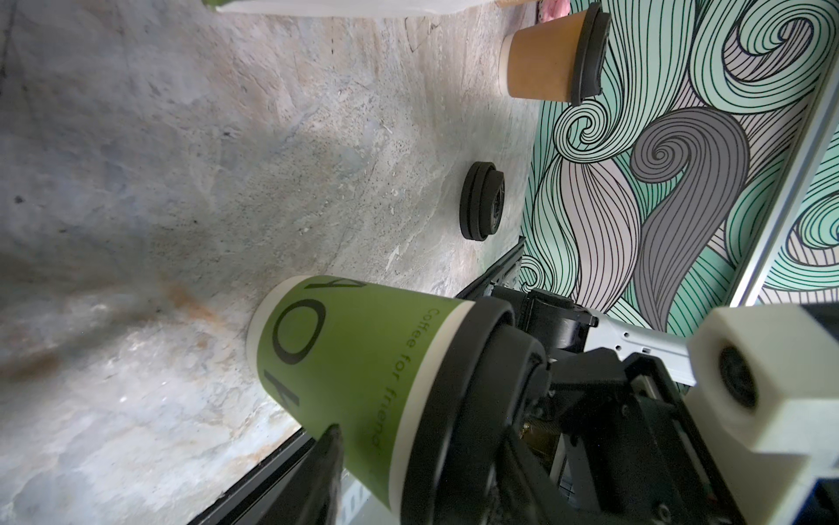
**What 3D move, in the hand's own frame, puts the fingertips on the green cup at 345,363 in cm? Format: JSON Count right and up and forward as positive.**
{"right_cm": -2.4, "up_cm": 1.0, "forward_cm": 2.2}

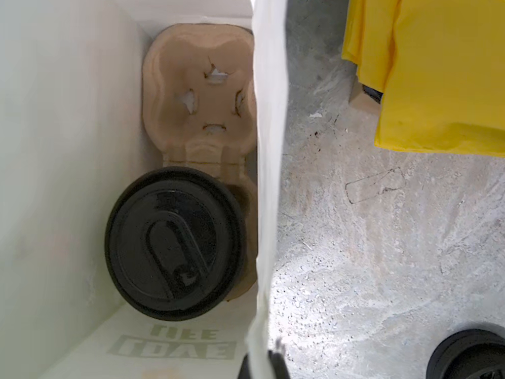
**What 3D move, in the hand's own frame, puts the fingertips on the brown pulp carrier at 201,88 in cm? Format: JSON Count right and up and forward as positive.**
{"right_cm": -4.3, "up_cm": 2.6, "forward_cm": 20.0}

